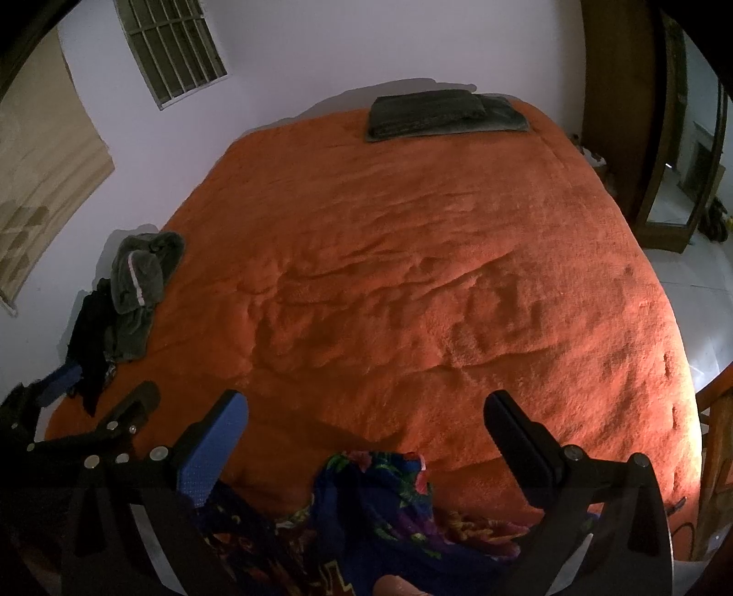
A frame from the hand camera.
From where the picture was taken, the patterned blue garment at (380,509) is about 218 mm away.
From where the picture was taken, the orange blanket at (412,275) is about 450 mm away.
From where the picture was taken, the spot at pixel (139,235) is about 626 mm away.
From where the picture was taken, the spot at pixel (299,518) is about 268 mm away.
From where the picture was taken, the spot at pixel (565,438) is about 248 mm away.
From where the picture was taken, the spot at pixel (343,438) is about 322 mm away.
